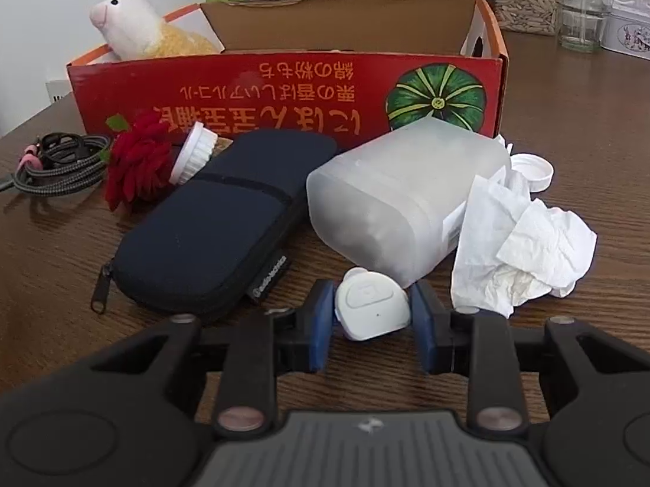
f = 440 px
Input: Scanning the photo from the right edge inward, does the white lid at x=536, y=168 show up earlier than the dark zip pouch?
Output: Yes.
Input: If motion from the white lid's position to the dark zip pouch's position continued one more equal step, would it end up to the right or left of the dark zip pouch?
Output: Left.
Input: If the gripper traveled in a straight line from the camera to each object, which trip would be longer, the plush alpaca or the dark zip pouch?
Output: The plush alpaca.
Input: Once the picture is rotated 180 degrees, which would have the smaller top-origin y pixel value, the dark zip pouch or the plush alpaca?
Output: The dark zip pouch.
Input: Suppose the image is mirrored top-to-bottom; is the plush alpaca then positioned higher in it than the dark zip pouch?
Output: No.
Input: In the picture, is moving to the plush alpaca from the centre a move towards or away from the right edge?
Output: Away from.
